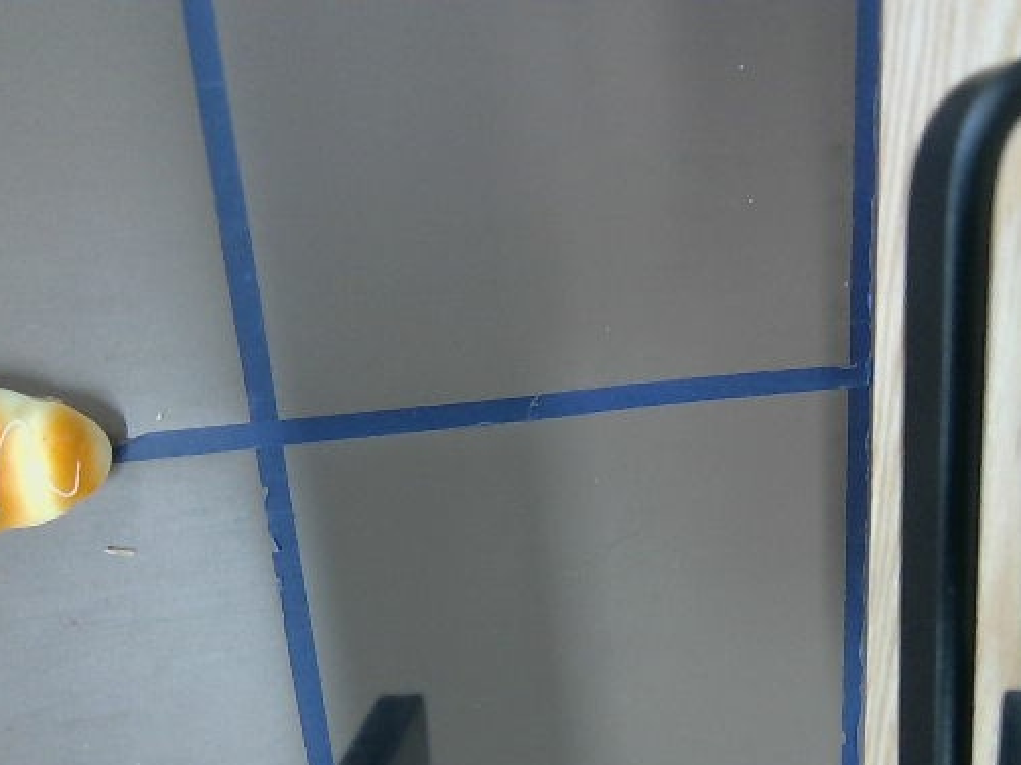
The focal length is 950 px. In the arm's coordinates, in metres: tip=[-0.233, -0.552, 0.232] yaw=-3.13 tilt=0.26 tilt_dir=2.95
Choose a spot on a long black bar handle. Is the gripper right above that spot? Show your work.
Long black bar handle: pixel (948, 222)
Where the gripper would land: (538, 440)
Offset right in the picture ~ 0.025 m
Offset up in the picture ~ 0.079 m
Picture right, in the arm's axes = (cos(yaw), sin(yaw)) = (cos(-3.13), sin(-3.13)) = (-1.000, -0.012)
Picture up, in the arm's axes = (-sin(yaw), cos(yaw)) = (0.012, -1.000)
Move = offset right * picture right + offset up * picture up = 0.025 * (-1.000, -0.012) + 0.079 * (0.012, -1.000) = (-0.024, -0.079) m
New position = tip + move = (-0.233, -0.552) + (-0.024, -0.079) = (-0.257, -0.631) m
Distance to move = sqrt((-0.024)**2 + (-0.079)**2) = 0.083 m
Lined up (within 0.02 m)? 0.083 >= 0.02, so no
